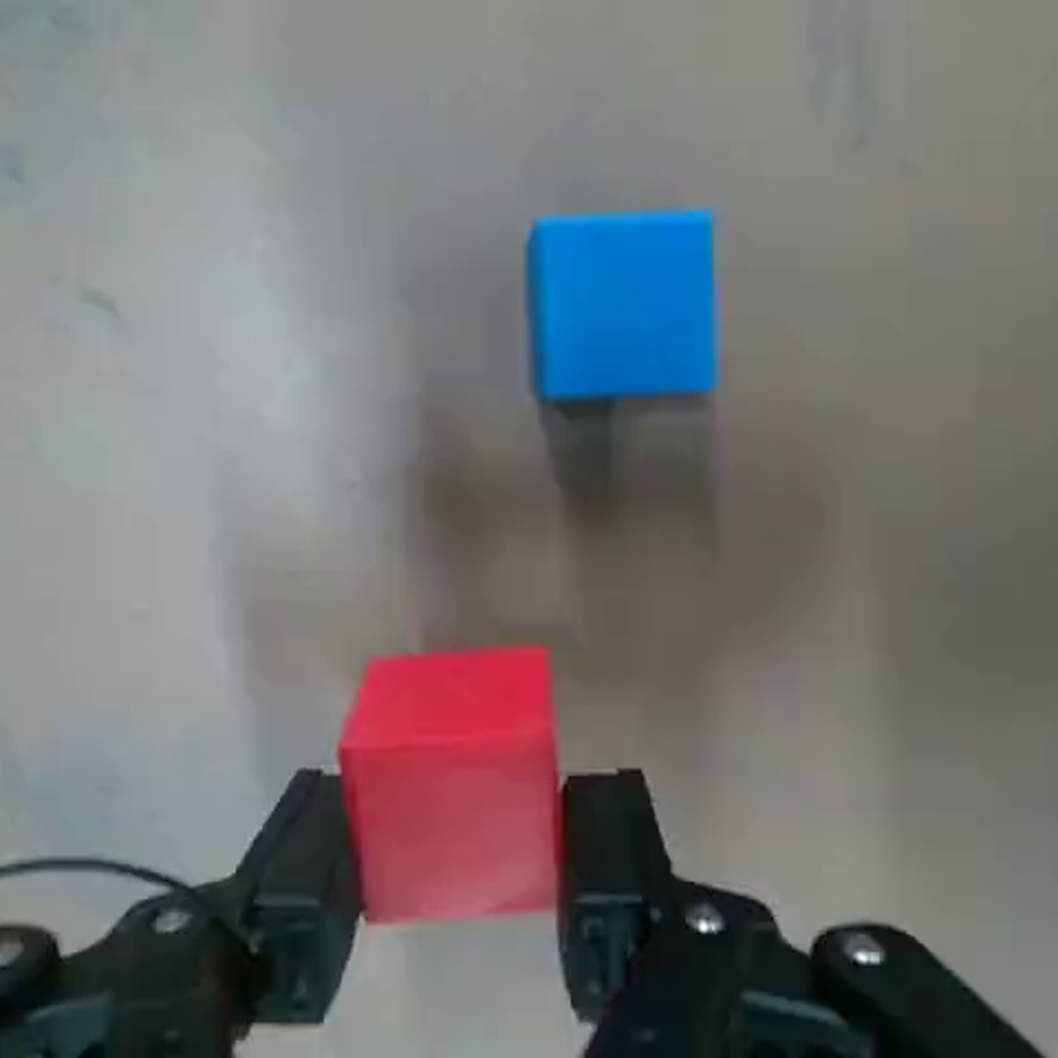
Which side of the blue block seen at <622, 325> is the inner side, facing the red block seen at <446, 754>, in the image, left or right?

Left.

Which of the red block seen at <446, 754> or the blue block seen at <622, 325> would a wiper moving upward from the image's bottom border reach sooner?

The red block.

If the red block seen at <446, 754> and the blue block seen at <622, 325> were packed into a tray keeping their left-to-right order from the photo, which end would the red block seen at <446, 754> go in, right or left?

Left.

